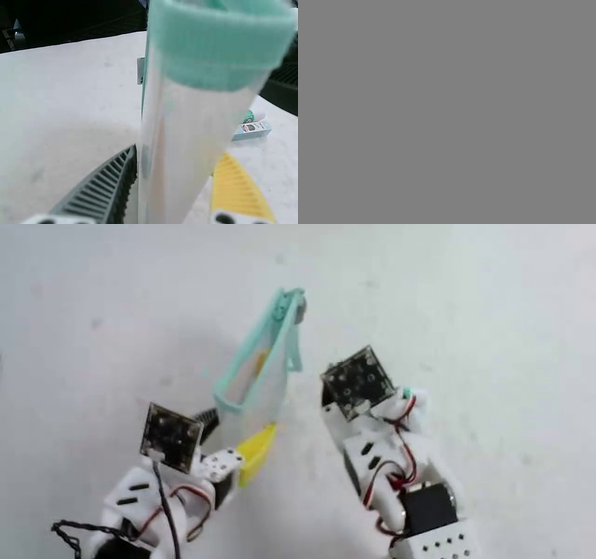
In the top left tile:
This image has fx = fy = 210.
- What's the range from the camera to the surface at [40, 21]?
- 61.7 centimeters.
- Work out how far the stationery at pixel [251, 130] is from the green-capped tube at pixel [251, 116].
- 2.5 centimeters.
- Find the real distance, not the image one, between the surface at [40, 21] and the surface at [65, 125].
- 47.0 centimeters.
